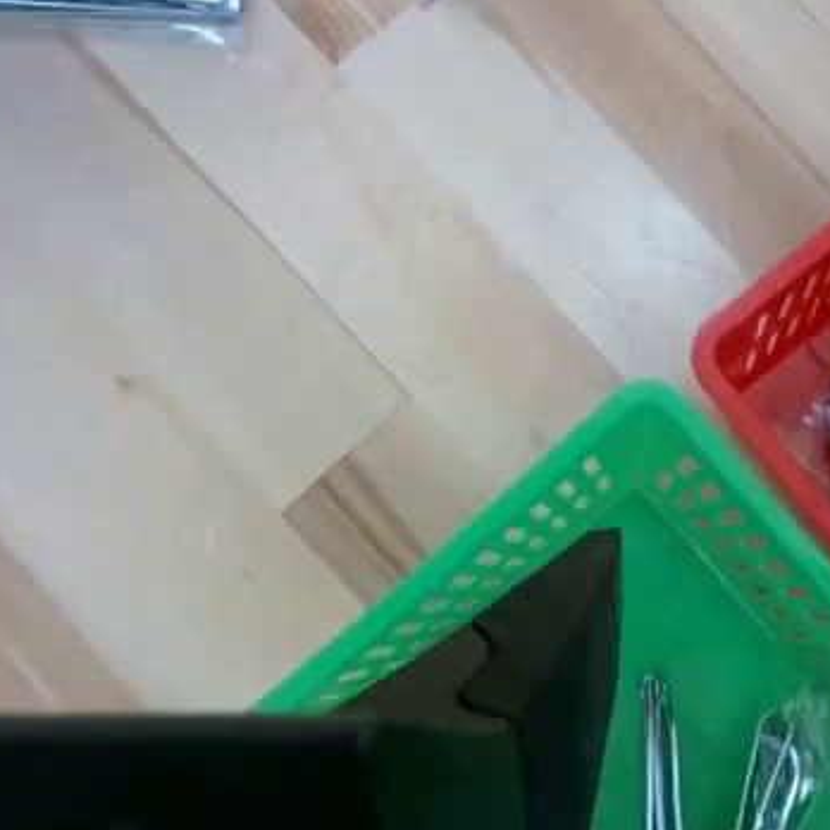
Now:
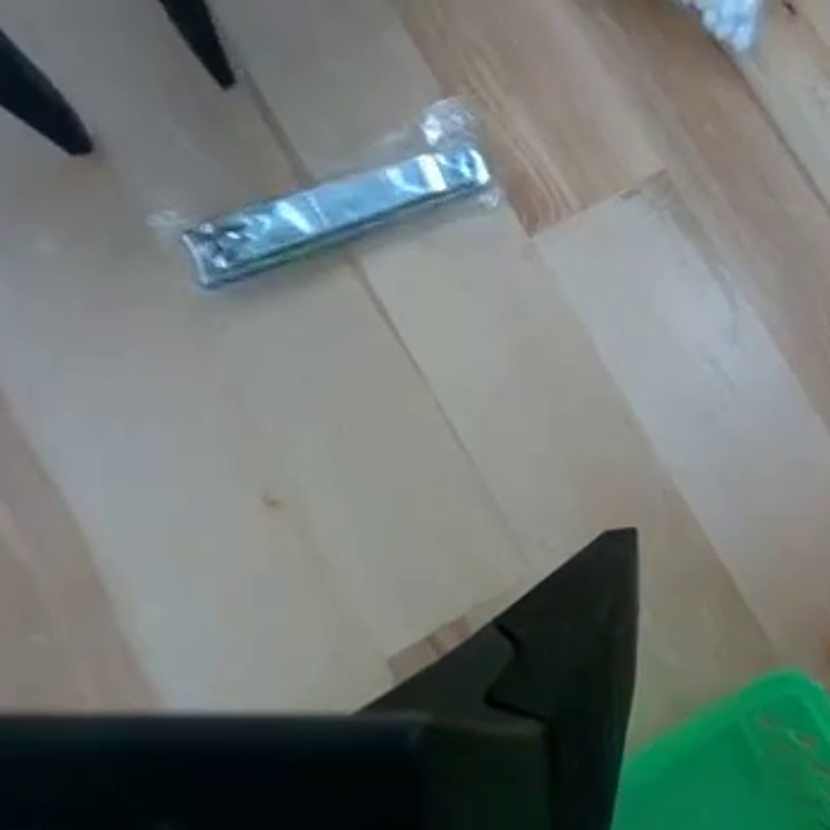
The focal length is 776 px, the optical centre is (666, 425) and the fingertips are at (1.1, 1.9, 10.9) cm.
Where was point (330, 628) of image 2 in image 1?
[215, 495]
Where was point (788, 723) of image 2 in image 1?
[664, 445]
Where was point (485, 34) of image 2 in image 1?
out of view
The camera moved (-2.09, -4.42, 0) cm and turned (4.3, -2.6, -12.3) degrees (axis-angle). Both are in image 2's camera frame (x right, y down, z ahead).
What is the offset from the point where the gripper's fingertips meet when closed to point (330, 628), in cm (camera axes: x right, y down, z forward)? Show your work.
Same point in image 1: (215, 495)
Lens distortion: small
Without the rotation = (215, 495) rotated by (-4.3, 2.6, 12.3) degrees = (248, 459)
Parallax in y = 459 − 628 = -169 px
Pixels from centre = 459 − 425 = 34 px
Depth = (focal length × move down − pixels from centre × move ahead) / parallax = (776 × (-4.42) − 34 × 0) / (-169) = (-3429.92 − 0) / (-169) = -3429.92 / (-169) = 20.3 cm
Right of the camera = (x − centre x) × depth / focal length = (330 − 666) × 20.3 / 776 = -8.8 cm
Down from the camera = (y − centre y) × depth / focal length = (628 − 425) × 20.3 / 776 = 5.3 cm
From the fingertips = (right, down, depth) − fingertips = (-8.8, 5.3, 20.3) − (1.1, 1.9, 10.9) = (-9.9, 3.4, 9.4) cm
Between the fingers? no
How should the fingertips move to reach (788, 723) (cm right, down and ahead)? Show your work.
Same point in image 1: (664, 445)
Lens distortion: small
Without the rotation = (664, 445) rotated by (-4.3, 2.6, 12.3) degrees = (689, 506)
Parallax in y = 506 − 723 = -217 px
Pixels from centre = 506 − 425 = 81 px
Depth = (focal length × move down − pixels from centre × move ahead) / parallax = (776 × (-4.42) − 81 × 0) / (-217) = (-3429.92 − 0) / (-217) = -3429.92 / (-217) = 15.8 cm
Right of the camera = (x − centre x) × depth / focal length = (788 − 666) × 15.8 / 776 = 2.5 cm
Down from the camera = (y − centre y) × depth / focal length = (723 − 425) × 15.8 / 776 = 6.1 cm
From the fingertips = (right, down, depth) − fingertips = (2.5, 6.1, 15.8) − (1.1, 1.9, 10.9) = (1.4, 4.2, 4.9) cm
Between the fingers? no
